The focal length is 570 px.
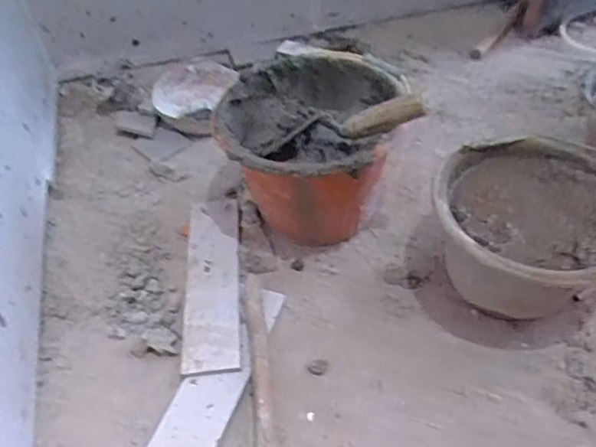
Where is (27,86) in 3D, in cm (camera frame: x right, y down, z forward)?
(-48.5, -24.6, 102.9)

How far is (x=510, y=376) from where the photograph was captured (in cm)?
73.3

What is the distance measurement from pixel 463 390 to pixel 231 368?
0.294 m

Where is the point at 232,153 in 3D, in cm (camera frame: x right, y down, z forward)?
(-8.8, -9.4, 77.0)

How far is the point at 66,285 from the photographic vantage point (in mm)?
865

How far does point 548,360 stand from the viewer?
0.753 m

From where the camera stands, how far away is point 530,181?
78.3 centimetres

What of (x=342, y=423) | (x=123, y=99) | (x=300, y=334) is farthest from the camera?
(x=123, y=99)

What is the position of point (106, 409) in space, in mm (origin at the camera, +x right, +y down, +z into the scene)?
(-243, 237, 729)

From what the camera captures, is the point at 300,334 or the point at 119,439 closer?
the point at 119,439

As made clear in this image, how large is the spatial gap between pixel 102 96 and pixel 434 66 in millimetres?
712

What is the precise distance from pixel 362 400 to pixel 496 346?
0.200 metres

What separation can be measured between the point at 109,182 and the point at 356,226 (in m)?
0.452

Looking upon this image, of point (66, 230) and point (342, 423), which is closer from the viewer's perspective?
point (342, 423)

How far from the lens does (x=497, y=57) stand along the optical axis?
126.9 cm

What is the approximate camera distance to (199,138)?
3.586 ft

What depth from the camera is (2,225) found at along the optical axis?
28.88 inches

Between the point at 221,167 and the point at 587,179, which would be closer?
the point at 587,179

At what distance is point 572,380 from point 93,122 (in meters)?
0.952

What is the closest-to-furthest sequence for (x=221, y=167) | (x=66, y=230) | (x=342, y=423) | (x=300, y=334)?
1. (x=342, y=423)
2. (x=300, y=334)
3. (x=66, y=230)
4. (x=221, y=167)

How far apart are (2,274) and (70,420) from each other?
0.659 ft

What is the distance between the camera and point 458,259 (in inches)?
31.17

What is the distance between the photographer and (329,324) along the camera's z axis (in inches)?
30.98
